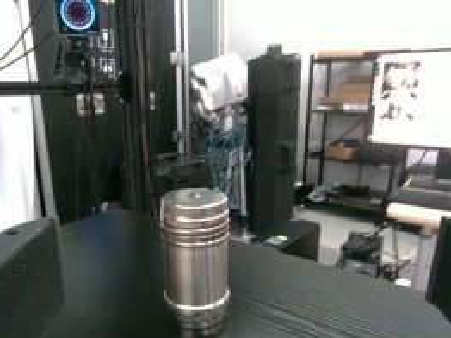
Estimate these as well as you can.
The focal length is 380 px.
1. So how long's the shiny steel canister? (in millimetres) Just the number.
84
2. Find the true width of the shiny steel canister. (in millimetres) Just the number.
37
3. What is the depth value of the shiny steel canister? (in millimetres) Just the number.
207
